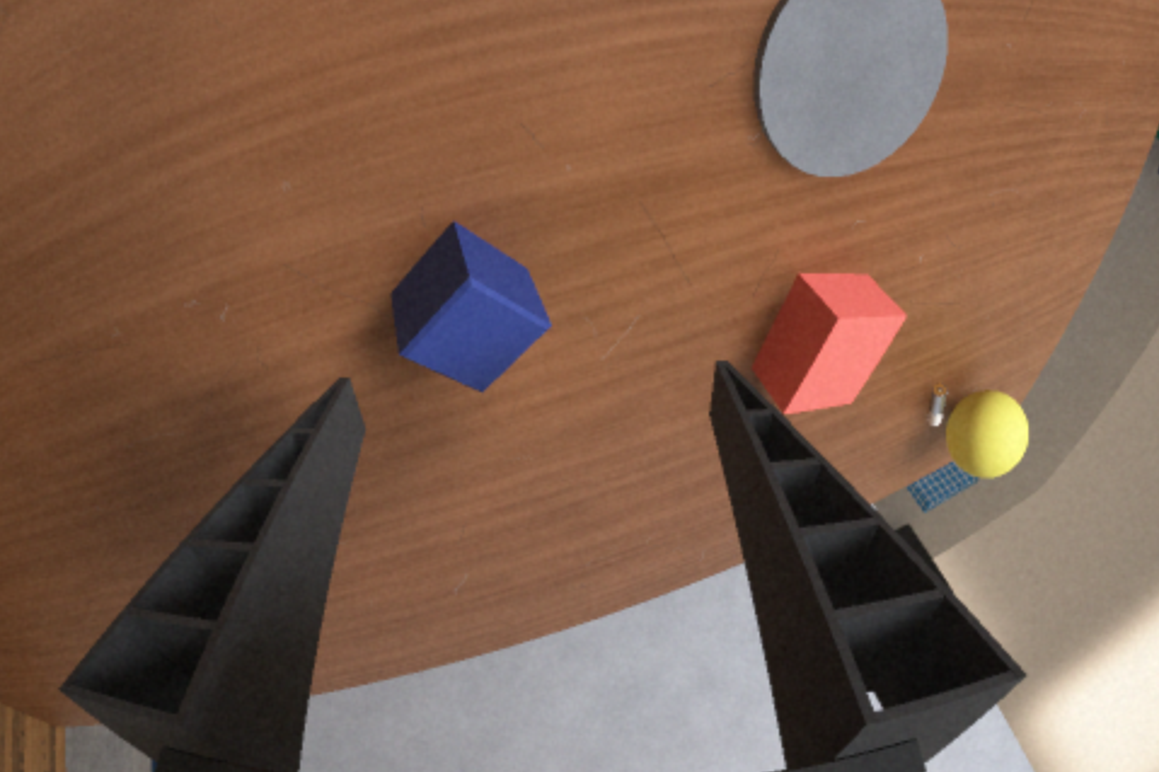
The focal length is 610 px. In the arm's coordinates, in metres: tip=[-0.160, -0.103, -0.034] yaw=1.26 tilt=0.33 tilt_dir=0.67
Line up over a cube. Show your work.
Cube: pixel (468, 310)
Spot straight below the gripper: (496, 299)
Gap right in the picture ≈ -0.008 m
Gap up in the picture ≈ -0.001 m
Picture right, in the arm's axes = (cos(yaw), sin(yaw)) = (cos(1.26), sin(1.26)) = (0.306, 0.952)
Picture up, in the arm's axes = (-sin(yaw), cos(yaw)) = (-0.952, 0.306)
Move = gap right × picture right + gap up × picture up = -0.008 × (0.306, 0.952) + (-0.001) × (-0.952, 0.306) = (-0.001, -0.008) m
Target = tip + move = (-0.160, -0.103) + (-0.001, -0.008) = (-0.161, -0.111) m
Distance to move = √((-0.001)² + (-0.008)²) = 0.008 m
Lined up already (within 0.02 m)? 0.008 < 0.02, so yes
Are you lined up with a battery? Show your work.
Battery: pixel (937, 405)
Spot straight below the gripper: (496, 299)
Gap right in the picture ≈ 0.284 m
Gap up in the picture ≈ -0.189 m
Picture right, in the arm's axes = (cos(yaw), sin(yaw)) = (cos(1.26), sin(1.26)) = (0.306, 0.952)
Picture up, in the arm's axes = (-sin(yaw), cos(yaw)) = (-0.952, 0.306)
Move = gap right × picture right + gap up × picture up = 0.284 × (0.306, 0.952) + (-0.189) × (-0.952, 0.306) = (0.267, 0.213) m
Target = tip + move = (-0.160, -0.103) + (0.267, 0.213) = (0.107, 0.110) m
Distance to move = √(0.267² + 0.213²) = 0.342 m
Lined up (within 0.02 m)? 0.342 ≥ 0.02, so no
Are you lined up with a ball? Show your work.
Ball: pixel (988, 434)
Spot straight below the gripper: (496, 299)
Gap right in the picture ≈ 0.316 m
Gap up in the picture ≈ -0.198 m
Picture right, in the arm's axes = (cos(yaw), sin(yaw)) = (cos(1.26), sin(1.26)) = (0.306, 0.952)
Picture up, in the arm's axes = (-sin(yaw), cos(yaw)) = (-0.952, 0.306)
Move = gap right × picture right + gap up × picture up = 0.316 × (0.306, 0.952) + (-0.198) × (-0.952, 0.306) = (0.285, 0.240) m
Target = tip + move = (-0.160, -0.103) + (0.285, 0.240) = (0.125, 0.137) m
Distance to move = √(0.285² + 0.240²) = 0.373 m
Lined up (within 0.02 m)? 0.373 ≥ 0.02, so no
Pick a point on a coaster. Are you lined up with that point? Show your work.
Coaster: pixel (850, 61)
Spot straight below the gripper: (496, 299)
Gap right in the picture ≈ 0.128 m
Gap up in the picture ≈ 0.047 m
Picture right, in the arm's axes = (cos(yaw), sin(yaw)) = (cos(1.26), sin(1.26)) = (0.306, 0.952)
Picture up, in the arm's axes = (-sin(yaw), cos(yaw)) = (-0.952, 0.306)
Move = gap right × picture right + gap up × picture up = 0.128 × (0.306, 0.952) + 0.047 × (-0.952, 0.306) = (-0.006, 0.136) m
Target = tip + move = (-0.160, -0.103) + (-0.006, 0.136) = (-0.166, 0.033) m
Distance to move = √((-0.006)² + 0.136²) = 0.136 m
Lined up (within 0.02 m)? 0.136 ≥ 0.02, so no
